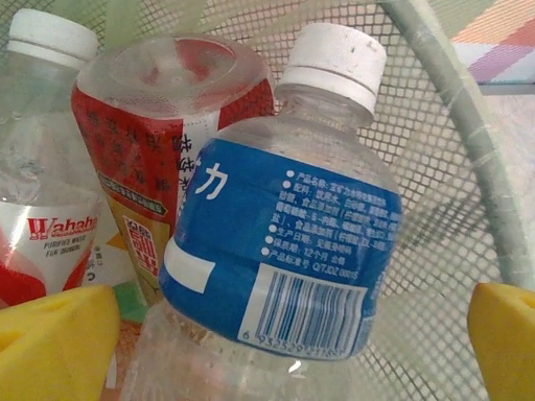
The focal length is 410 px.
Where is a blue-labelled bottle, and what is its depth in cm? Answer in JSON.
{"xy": [276, 259], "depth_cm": 9.6}
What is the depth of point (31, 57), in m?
0.161
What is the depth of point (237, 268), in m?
0.097
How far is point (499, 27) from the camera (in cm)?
47.4
